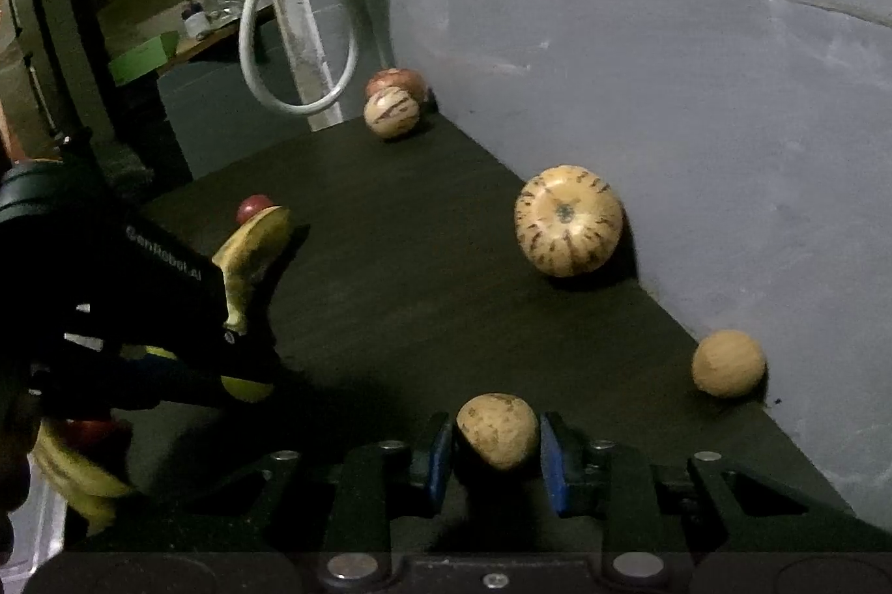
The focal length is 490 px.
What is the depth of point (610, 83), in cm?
19.8
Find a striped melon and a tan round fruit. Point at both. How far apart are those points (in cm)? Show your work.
Striped melon: pixel (569, 230), depth ≈ 21.7 cm
Tan round fruit: pixel (497, 430), depth ≈ 14.0 cm
Difference across the image ≈ 7.8 cm
Depth difference = 21.7 − 14.0 = 7.7 cm
Straight-line distance = √(difference across the image² + depth difference²) = √(7.8² + 7.7²) = 11.0 cm
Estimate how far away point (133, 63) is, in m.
1.313
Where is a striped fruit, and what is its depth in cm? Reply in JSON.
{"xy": [391, 114], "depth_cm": 42.4}
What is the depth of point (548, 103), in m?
0.262
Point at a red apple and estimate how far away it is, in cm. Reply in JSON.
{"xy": [397, 82], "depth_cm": 45.7}
